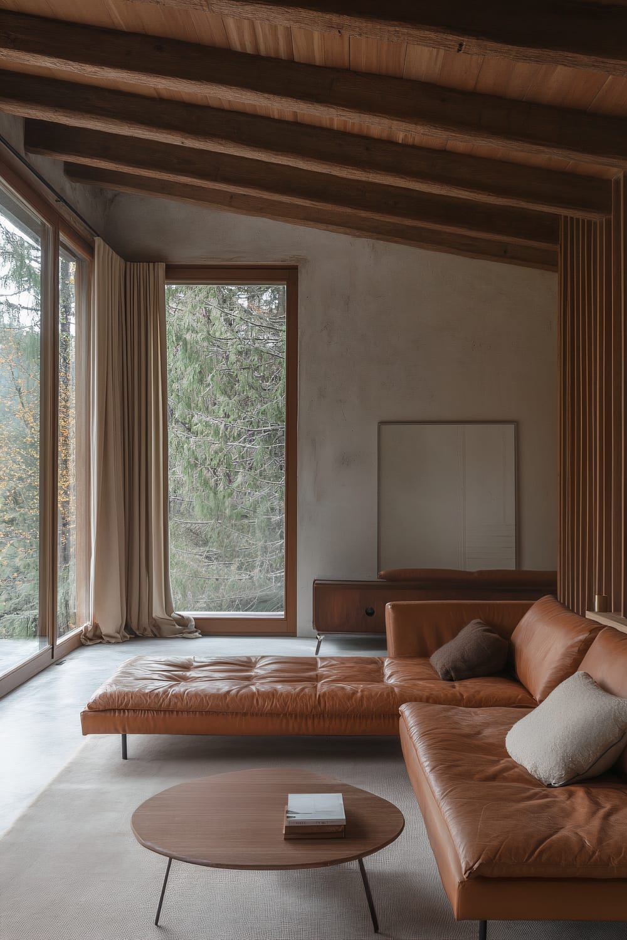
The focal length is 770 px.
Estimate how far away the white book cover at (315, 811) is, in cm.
227.0
